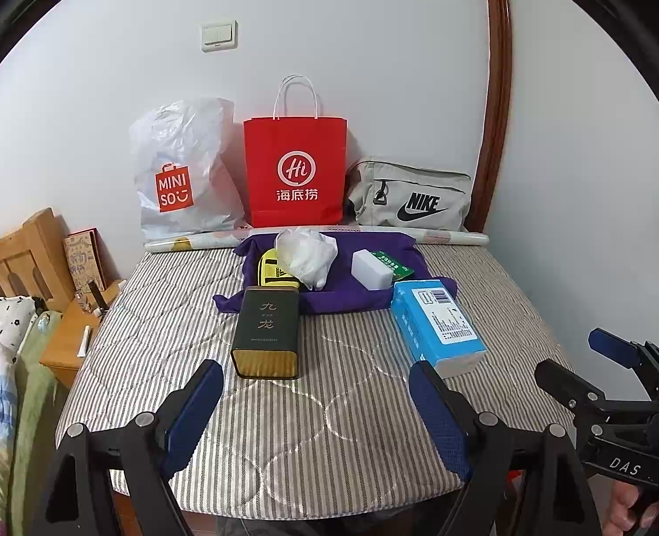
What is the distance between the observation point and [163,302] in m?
0.425

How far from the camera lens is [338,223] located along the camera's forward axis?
2.244 ft

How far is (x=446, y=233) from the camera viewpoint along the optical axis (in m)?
0.654

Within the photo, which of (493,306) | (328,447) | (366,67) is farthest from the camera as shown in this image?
(366,67)

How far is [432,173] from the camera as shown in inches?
25.43

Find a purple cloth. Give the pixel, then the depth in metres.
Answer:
(347,293), 0.423 metres

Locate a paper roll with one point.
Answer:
[189,245]

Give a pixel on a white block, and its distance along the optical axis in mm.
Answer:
(372, 269), 460 mm

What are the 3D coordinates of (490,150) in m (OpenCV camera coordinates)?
(0.518, -0.388, 0.702)

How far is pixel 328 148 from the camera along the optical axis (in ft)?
1.865

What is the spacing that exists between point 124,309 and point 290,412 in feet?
1.212

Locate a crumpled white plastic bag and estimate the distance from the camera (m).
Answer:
(308, 256), 0.454 m

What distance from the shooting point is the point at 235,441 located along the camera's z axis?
0.247 meters

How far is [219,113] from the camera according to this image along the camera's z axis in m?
0.480

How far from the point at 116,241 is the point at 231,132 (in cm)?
53.4

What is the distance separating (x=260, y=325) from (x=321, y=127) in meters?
0.446

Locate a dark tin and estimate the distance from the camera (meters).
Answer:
[268, 333], 0.310 meters

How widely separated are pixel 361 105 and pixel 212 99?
37.4 centimetres

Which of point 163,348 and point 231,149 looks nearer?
point 163,348

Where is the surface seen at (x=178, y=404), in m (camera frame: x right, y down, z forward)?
(-0.050, 0.045, 0.072)

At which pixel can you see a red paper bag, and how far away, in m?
[294,170], 0.584 m

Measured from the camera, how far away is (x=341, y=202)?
65.3 cm

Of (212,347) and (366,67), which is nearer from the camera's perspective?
(212,347)
